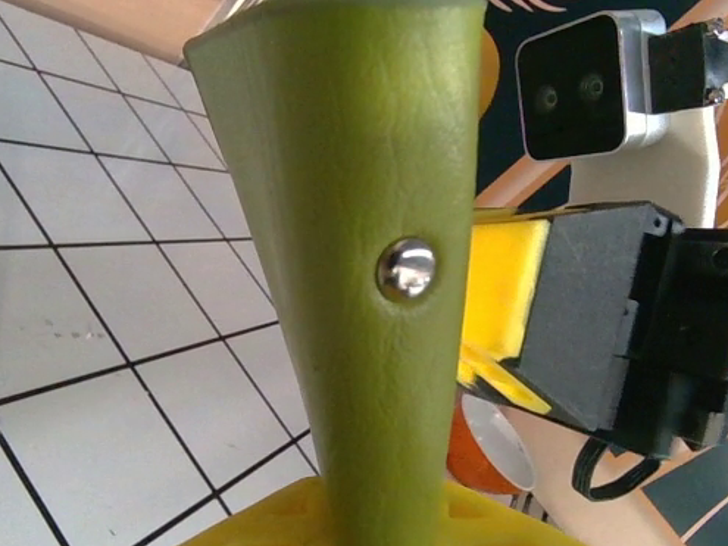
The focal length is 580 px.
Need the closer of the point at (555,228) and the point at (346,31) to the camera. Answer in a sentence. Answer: I'd say the point at (346,31).
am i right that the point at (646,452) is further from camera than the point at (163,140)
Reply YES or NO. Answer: NO.
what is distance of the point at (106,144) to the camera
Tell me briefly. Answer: Maybe 526 millimetres.
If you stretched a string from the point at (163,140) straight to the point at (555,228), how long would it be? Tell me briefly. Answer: approx 557 millimetres
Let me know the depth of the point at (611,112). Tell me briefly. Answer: 183 millimetres from the camera.
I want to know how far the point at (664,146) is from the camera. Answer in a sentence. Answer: The depth is 186 millimetres.
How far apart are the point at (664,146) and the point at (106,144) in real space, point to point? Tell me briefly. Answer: Best guess: 478 millimetres.
